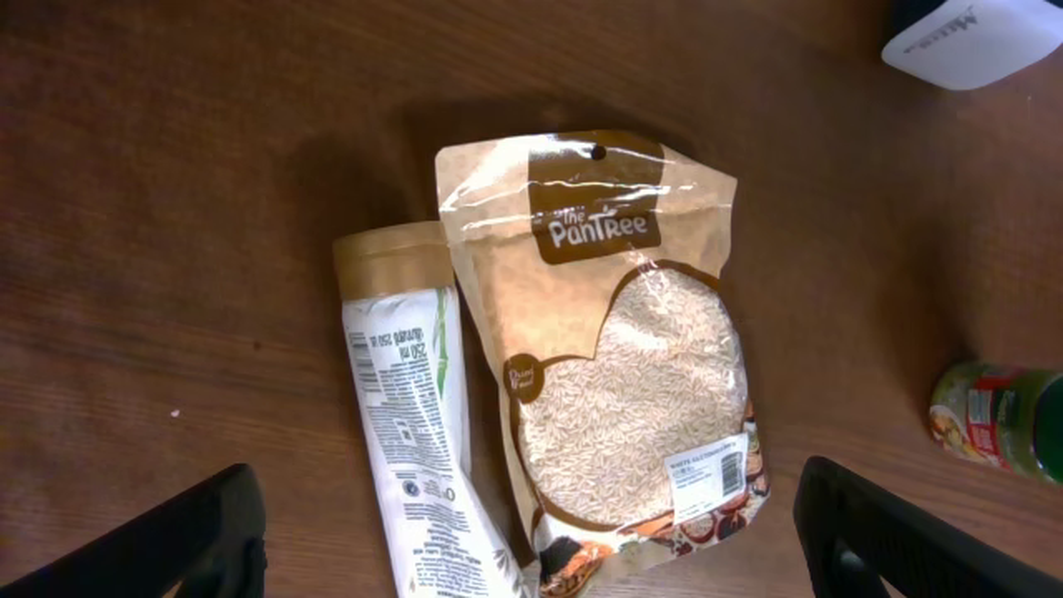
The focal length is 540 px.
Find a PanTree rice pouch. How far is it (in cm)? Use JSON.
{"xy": [585, 215], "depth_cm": 27.3}
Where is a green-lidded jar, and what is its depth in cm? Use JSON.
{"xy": [994, 404], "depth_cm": 32.6}
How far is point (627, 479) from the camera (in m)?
0.270
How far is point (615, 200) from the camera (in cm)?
27.5
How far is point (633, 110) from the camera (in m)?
0.297
